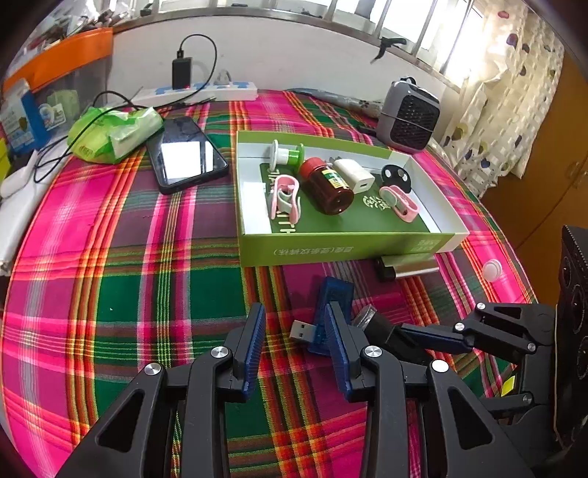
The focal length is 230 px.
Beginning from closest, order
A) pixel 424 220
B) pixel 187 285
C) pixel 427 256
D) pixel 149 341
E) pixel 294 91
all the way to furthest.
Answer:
1. pixel 149 341
2. pixel 187 285
3. pixel 427 256
4. pixel 424 220
5. pixel 294 91

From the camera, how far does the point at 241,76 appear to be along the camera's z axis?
1.370 feet

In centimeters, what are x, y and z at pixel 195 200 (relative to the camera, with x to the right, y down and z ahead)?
(-8.8, -4.5, 18.7)

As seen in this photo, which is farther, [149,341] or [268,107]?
[268,107]

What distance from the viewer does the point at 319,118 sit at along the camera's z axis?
376 millimetres

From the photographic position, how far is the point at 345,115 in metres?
0.428

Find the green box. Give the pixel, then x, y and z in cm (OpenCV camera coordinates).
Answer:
(341, 250), at (3.5, 0.0, 16.4)

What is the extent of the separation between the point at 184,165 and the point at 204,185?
35mm

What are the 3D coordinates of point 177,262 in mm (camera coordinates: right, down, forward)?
(-84, 9, 150)

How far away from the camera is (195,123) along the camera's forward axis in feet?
0.835

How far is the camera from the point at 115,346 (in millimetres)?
103

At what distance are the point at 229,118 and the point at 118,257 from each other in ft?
0.857

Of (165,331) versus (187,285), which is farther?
(187,285)

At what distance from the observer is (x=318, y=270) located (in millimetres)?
172

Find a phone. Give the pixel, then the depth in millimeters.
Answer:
[187,154], 212 millimeters

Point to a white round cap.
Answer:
[492, 270]

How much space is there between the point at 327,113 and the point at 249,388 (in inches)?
18.79

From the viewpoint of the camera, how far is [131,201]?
172mm

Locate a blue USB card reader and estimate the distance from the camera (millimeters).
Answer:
(335, 290), 149 millimeters

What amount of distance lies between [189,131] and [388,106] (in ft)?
1.036

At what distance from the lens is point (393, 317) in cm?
16.0
